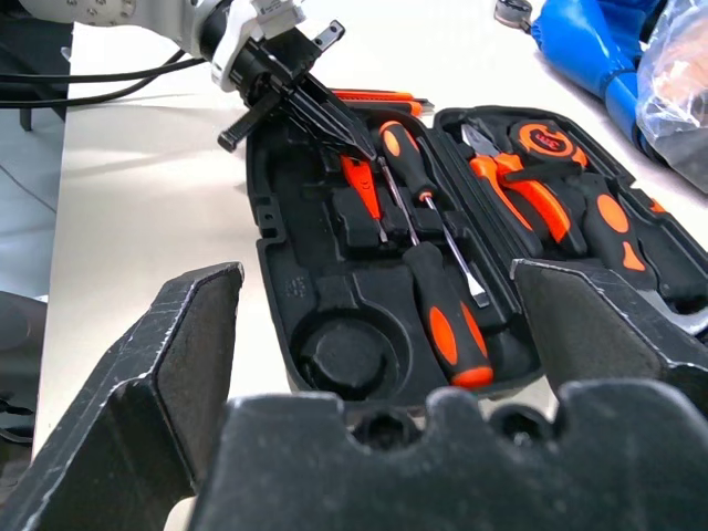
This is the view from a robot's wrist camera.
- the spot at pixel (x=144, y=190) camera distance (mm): 295
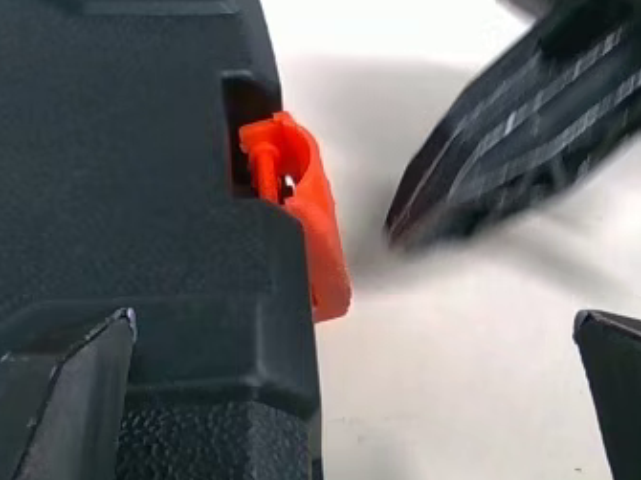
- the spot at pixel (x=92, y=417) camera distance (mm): 84
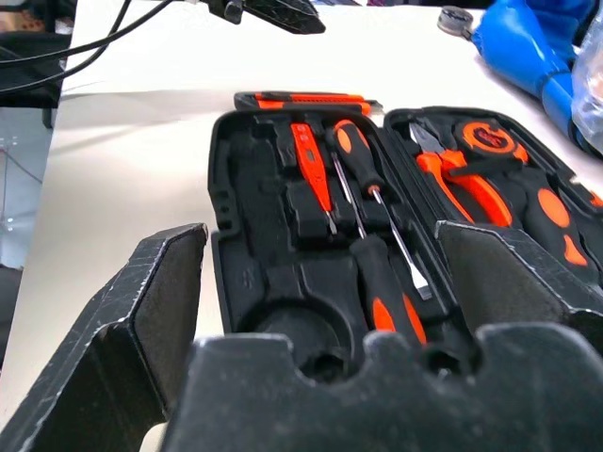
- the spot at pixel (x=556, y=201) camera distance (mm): 278
